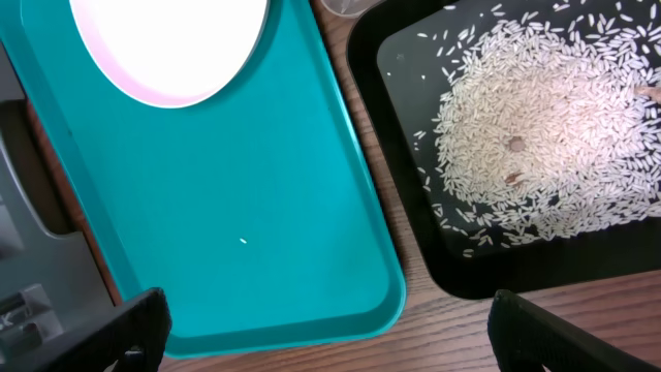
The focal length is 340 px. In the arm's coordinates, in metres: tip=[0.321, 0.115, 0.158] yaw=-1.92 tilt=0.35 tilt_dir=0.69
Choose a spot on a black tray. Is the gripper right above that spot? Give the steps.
Black tray: at (616, 252)
Going straight down, the gripper lands at: (394, 183)
Error right in the image ≈ 0.132 m
Error up in the image ≈ -0.031 m
Image right, in the arm's axes = (cos(yaw), sin(yaw)) = (cos(-1.92), sin(-1.92)) = (-0.342, -0.940)
Image up, in the arm's axes = (-sin(yaw), cos(yaw)) = (0.940, -0.342)
Move = error right × image right + error up × image up = 0.132 × (-0.342, -0.940) + (-0.031) × (0.940, -0.342) = (-0.074, -0.113) m
New position = tip + move = (0.321, 0.115) + (-0.074, -0.113) = (0.247, 0.002) m
Distance to move = √((-0.074)² + (-0.113)²) = 0.135 m
Lined up (within 0.02 m)? 0.135 ≥ 0.02, so no
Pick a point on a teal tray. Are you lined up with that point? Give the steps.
Teal tray: at (214, 174)
Going straight down, the gripper lands at: (394, 183)
Error right in the image ≈ -0.160 m
Error up in the image ≈ -0.008 m (measured in the arm's xy plane; from this camera angle, the point appears above the landing spot)
Image right, in the arm's axes = (cos(yaw), sin(yaw)) = (cos(-1.92), sin(-1.92)) = (-0.342, -0.940)
Image up, in the arm's axes = (-sin(yaw), cos(yaw)) = (0.940, -0.342)
Move = error right × image right + error up × image up = -0.160 × (-0.342, -0.940) + (-0.008) × (0.940, -0.342) = (0.047, 0.153) m
New position = tip + move = (0.321, 0.115) + (0.047, 0.153) = (0.368, 0.268) m
Distance to move = √(0.047² + 0.153²) = 0.160 m
Lined up (within 0.02 m)? 0.160 ≥ 0.02, so no
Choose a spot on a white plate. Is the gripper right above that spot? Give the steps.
White plate: at (170, 47)
Going straight down, the gripper lands at: (394, 183)
Error right in the image ≈ -0.189 m
Error up in the image ≈ 0.098 m
Image right, in the arm's axes = (cos(yaw), sin(yaw)) = (cos(-1.92), sin(-1.92)) = (-0.342, -0.940)
Image up, in the arm's axes = (-sin(yaw), cos(yaw)) = (0.940, -0.342)
Move = error right × image right + error up × image up = -0.189 × (-0.342, -0.940) + 0.098 × (0.940, -0.342) = (0.157, 0.144) m
New position = tip + move = (0.321, 0.115) + (0.157, 0.144) = (0.478, 0.259) m
Distance to move = √(0.157² + 0.144²) = 0.213 m
Lined up (within 0.02 m)? 0.213 ≥ 0.02, so no
